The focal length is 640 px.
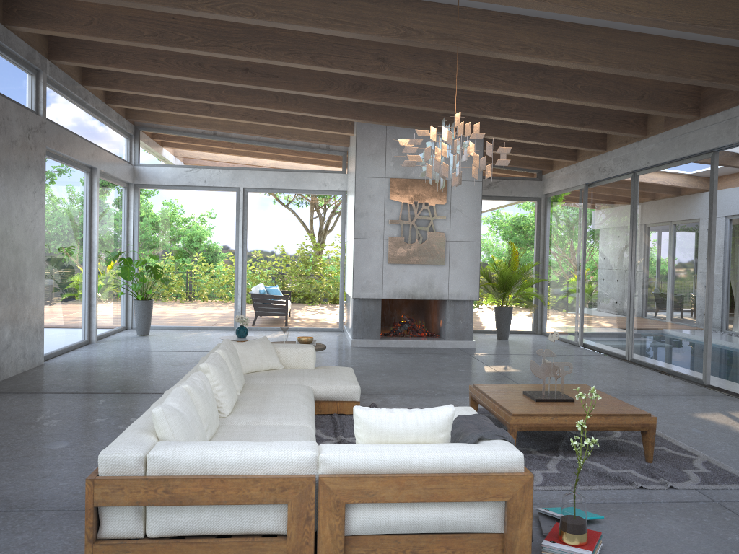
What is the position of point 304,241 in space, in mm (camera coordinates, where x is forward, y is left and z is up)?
(12145, 1239, 678)

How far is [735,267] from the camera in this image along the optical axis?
526 inches

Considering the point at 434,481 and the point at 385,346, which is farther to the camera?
the point at 385,346

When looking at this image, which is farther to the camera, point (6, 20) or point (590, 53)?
point (6, 20)

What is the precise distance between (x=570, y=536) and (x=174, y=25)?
20.7 feet

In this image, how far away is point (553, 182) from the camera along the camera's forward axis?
11950mm

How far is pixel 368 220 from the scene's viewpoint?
1009 cm

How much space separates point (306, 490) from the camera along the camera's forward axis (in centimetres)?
281

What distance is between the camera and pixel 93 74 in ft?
29.7

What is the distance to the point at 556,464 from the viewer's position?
14.4ft

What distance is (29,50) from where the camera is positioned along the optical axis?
732 cm

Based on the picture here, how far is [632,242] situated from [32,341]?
809 cm

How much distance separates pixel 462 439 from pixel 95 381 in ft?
16.5

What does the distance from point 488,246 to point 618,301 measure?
3.32 m

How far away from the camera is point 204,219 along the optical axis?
12.0 meters

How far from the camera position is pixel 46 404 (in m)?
5.80

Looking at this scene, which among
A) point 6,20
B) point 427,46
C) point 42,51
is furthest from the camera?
point 42,51

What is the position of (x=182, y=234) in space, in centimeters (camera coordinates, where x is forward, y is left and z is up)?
(1193, 348, 80)

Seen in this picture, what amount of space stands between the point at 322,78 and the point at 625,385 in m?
5.25

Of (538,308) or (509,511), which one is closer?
(509,511)

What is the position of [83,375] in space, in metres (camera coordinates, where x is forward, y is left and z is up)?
(7.22, 3.23, -1.11)

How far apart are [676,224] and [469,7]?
4150mm

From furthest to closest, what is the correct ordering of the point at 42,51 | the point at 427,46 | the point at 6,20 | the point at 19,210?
the point at 42,51 → the point at 19,210 → the point at 6,20 → the point at 427,46
